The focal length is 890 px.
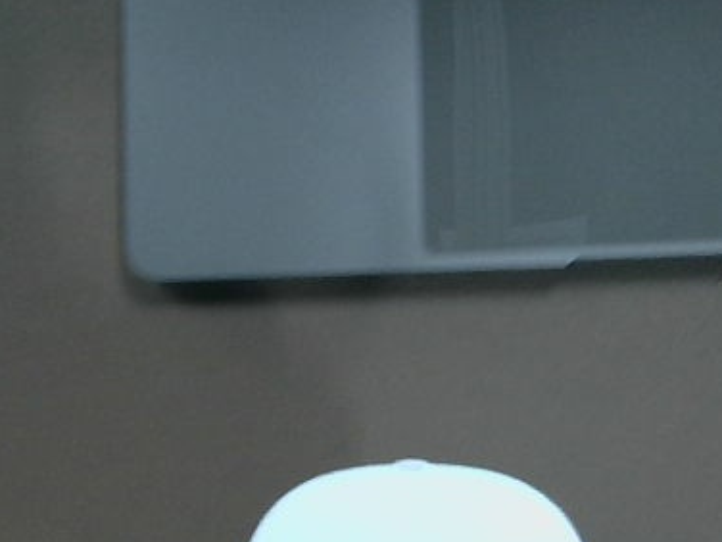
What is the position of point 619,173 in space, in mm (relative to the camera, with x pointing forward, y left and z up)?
(261, -74, 28)

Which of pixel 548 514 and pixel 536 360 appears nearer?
pixel 548 514

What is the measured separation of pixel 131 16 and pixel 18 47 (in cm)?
3.6

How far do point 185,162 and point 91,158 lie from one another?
29 millimetres

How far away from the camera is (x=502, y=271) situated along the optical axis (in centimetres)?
26.1

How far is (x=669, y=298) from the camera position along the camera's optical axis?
0.850 feet

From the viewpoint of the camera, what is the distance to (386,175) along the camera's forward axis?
26.2cm

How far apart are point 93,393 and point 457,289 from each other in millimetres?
111

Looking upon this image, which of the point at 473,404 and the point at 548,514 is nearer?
the point at 548,514

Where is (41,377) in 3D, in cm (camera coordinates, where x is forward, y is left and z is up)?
(26.0, 9.4, -3.1)

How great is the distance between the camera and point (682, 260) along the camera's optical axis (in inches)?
10.25

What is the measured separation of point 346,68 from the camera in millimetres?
265

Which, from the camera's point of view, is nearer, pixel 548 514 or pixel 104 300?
pixel 548 514

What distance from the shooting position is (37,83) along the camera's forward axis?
27.0 cm

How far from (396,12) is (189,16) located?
0.061 metres

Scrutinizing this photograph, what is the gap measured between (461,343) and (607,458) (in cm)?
5.3

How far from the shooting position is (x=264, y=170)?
26.3cm

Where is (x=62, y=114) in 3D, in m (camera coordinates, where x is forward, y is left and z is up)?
(0.269, 0.089, 0.047)

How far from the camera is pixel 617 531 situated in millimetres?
252

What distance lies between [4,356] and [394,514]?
16.7 centimetres

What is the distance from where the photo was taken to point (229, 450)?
10.09 inches
